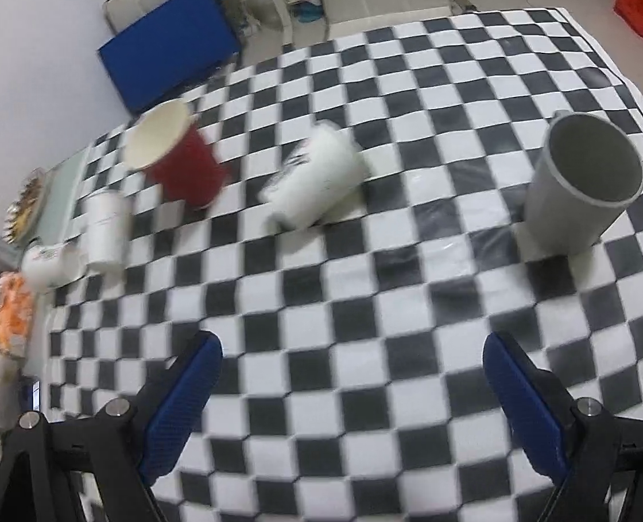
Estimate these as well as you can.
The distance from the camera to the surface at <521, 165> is 295 millimeters.
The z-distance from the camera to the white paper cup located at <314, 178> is 291 millimeters.
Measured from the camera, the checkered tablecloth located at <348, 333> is 291 millimeters away.
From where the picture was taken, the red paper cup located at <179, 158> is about 304 millimeters away.
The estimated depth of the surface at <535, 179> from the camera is 229 millimeters.
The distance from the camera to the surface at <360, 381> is 274 millimeters.
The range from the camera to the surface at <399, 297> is 289 millimeters.
